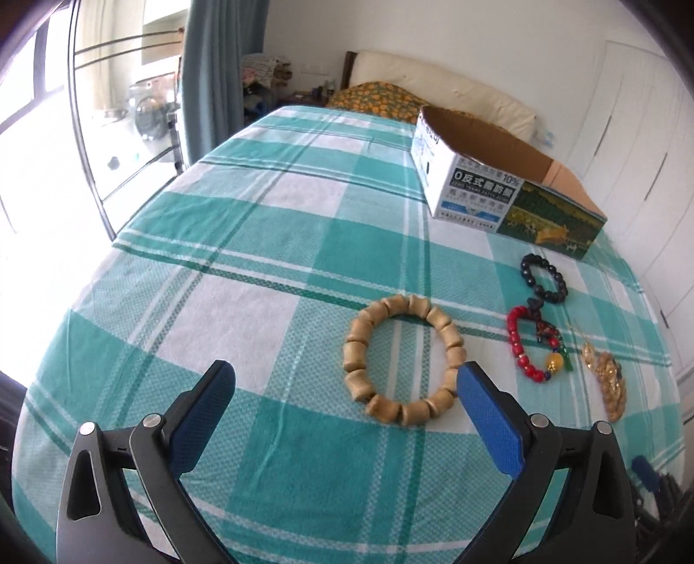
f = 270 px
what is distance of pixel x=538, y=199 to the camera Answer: 0.236 meters
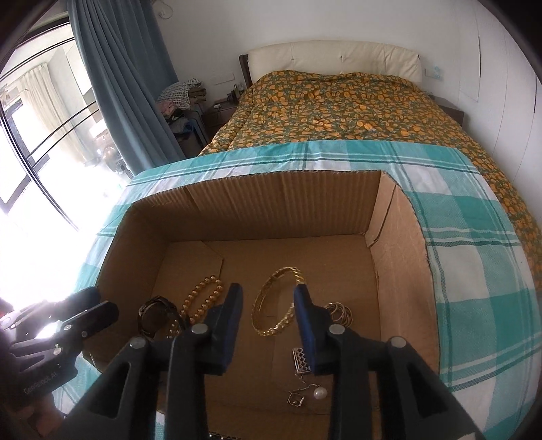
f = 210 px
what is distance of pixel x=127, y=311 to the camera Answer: 0.191 meters
